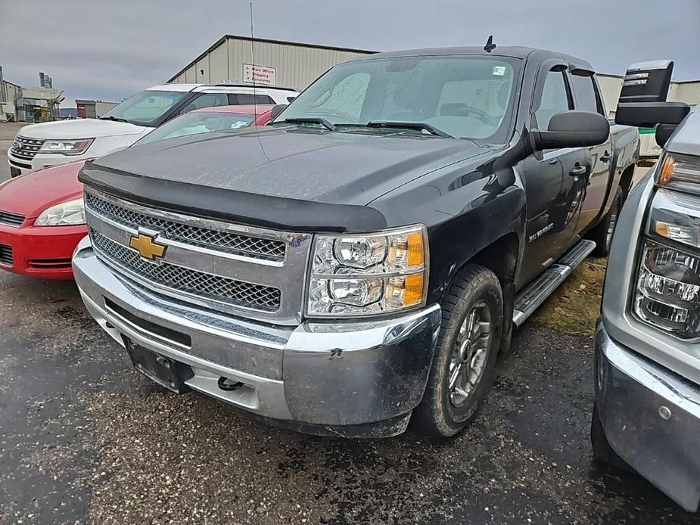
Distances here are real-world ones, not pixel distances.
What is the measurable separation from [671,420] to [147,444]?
204 cm

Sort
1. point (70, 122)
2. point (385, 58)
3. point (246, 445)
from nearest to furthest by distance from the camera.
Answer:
point (246, 445), point (385, 58), point (70, 122)

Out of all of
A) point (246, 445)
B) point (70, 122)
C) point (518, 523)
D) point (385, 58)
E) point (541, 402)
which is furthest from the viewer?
point (70, 122)

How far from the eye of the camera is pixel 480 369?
2496 millimetres

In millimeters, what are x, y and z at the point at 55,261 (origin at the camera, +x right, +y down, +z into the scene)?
(-2064, -8, 3539)

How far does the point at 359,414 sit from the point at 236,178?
3.12 ft

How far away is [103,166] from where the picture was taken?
2.34 metres

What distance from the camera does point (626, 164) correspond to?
503 cm

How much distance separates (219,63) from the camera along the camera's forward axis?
860 inches

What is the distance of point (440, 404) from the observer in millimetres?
2076

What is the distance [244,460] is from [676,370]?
168 cm

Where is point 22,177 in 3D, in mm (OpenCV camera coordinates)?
(-2670, -694, 4113)

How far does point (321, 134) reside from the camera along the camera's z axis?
2.72m

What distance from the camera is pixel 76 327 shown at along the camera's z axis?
344 cm

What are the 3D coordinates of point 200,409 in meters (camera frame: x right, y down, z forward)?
(-0.76, 0.75, 2.56)

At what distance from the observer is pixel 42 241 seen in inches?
136

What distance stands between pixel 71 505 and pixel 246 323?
1.00m

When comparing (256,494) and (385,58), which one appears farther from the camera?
(385,58)

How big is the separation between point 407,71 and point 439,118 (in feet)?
1.73

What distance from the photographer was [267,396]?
1.74 meters

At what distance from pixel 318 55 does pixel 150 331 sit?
21625 millimetres

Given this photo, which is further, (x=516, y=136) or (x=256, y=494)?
(x=516, y=136)

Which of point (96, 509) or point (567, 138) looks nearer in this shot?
point (96, 509)
